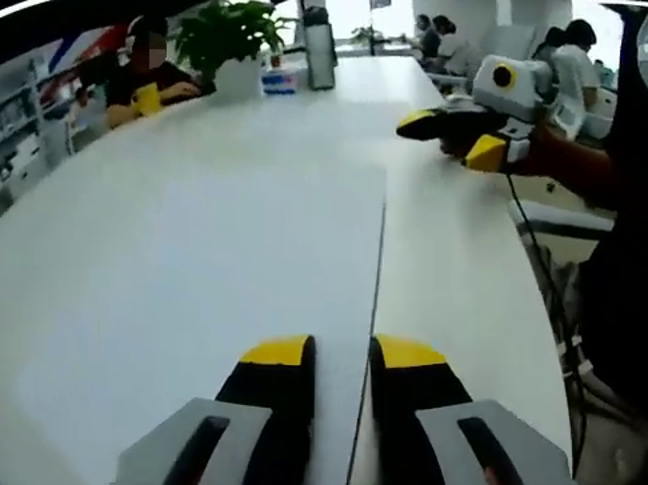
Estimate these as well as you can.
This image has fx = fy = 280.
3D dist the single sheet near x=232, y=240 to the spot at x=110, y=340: 113mm
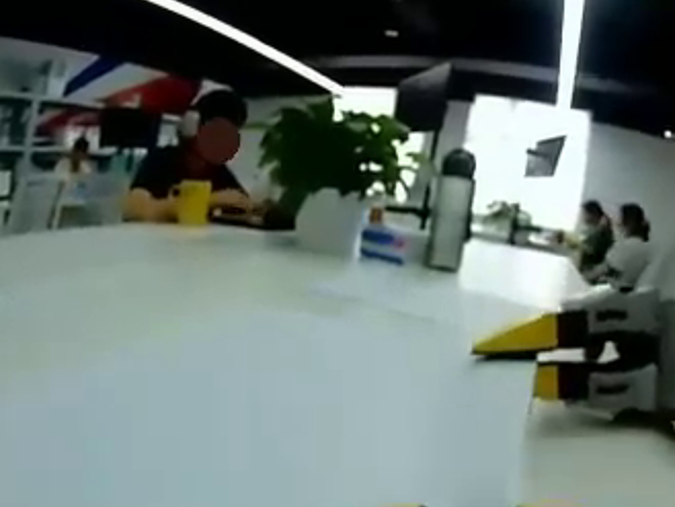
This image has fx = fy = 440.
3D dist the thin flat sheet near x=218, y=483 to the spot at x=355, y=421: 77mm
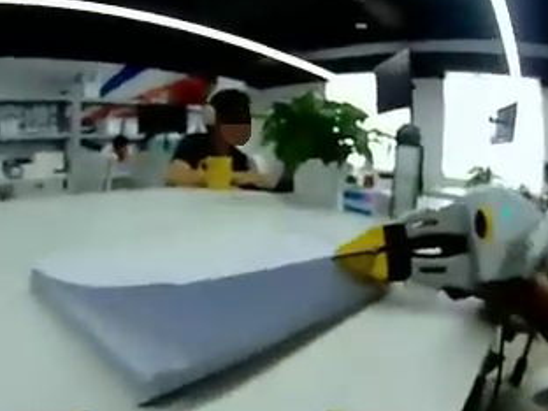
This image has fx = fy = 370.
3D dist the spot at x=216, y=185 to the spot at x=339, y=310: 1117mm
